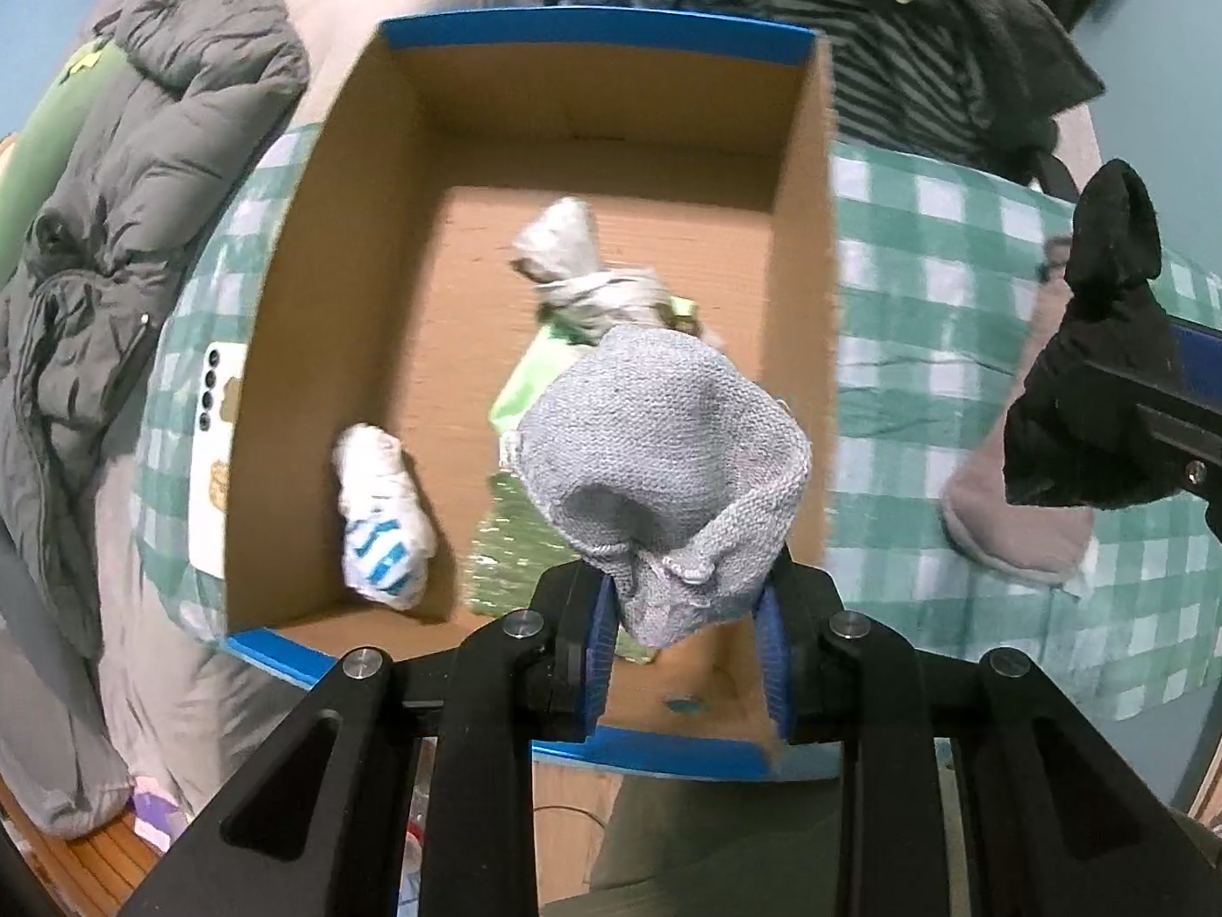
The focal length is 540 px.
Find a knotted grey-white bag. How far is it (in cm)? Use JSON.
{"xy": [652, 455], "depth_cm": 8.0}
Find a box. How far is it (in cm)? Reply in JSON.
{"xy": [692, 126], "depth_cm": 28.5}
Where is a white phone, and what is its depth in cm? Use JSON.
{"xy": [224, 359], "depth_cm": 26.7}
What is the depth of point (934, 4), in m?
0.334
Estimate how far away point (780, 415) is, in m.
0.087
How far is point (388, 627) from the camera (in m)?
0.225
